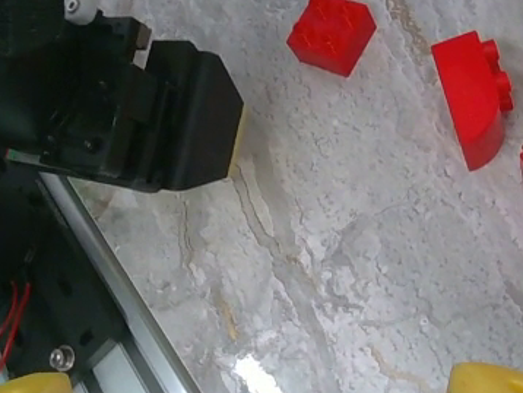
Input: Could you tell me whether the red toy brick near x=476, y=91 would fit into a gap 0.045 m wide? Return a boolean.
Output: true
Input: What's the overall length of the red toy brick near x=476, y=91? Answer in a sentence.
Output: A ruler laid along the red toy brick near x=476, y=91 would read about 0.049 m.
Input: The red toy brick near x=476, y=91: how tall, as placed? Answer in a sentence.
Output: The red toy brick near x=476, y=91 rises 0.032 m from the work surface.
